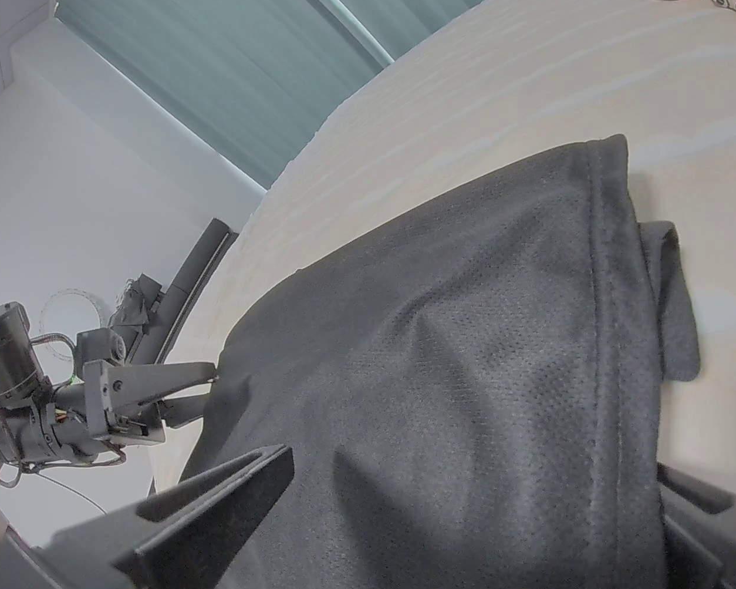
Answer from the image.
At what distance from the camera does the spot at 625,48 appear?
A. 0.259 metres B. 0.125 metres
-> B. 0.125 metres
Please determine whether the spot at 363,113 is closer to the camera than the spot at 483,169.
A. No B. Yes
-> A. No
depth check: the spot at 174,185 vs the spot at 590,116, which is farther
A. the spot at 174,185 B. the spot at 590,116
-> A. the spot at 174,185
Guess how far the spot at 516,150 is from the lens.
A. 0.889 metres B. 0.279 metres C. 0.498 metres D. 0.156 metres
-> D. 0.156 metres
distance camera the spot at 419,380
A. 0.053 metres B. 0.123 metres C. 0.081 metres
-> B. 0.123 metres
